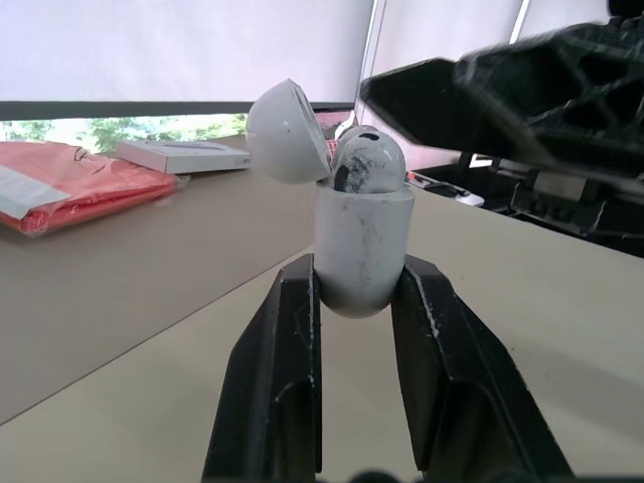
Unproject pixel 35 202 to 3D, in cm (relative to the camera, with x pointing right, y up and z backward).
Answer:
(-23.2, 3.3, -31.5)

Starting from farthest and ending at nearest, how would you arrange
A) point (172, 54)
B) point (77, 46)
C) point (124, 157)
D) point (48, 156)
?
point (172, 54)
point (77, 46)
point (124, 157)
point (48, 156)

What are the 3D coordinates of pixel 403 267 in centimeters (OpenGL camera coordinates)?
(1.7, -0.5, -8.7)

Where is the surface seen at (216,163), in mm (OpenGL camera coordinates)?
(-142, 106, -526)

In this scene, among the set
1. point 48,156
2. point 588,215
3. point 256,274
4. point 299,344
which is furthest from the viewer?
point 48,156

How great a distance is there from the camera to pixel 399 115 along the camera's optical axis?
0.119m

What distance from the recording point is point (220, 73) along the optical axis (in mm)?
877

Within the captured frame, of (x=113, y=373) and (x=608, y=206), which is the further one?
(x=113, y=373)

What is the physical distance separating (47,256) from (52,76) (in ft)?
1.588

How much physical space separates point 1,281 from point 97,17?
583 millimetres

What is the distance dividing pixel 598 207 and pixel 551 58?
0.057 meters

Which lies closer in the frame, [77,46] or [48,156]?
[48,156]

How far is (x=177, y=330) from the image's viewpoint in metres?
0.258

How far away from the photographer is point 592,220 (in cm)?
11.6

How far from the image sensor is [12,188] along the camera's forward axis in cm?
32.6

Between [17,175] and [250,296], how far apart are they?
0.240 m

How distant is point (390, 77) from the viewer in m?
0.113

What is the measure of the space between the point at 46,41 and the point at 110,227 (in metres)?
0.455

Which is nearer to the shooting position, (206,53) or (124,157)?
(124,157)

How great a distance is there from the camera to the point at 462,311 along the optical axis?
7.2 cm

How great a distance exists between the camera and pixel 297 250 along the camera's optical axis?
1.290 feet

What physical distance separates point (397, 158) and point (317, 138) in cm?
1.7

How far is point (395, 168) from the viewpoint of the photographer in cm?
7.9
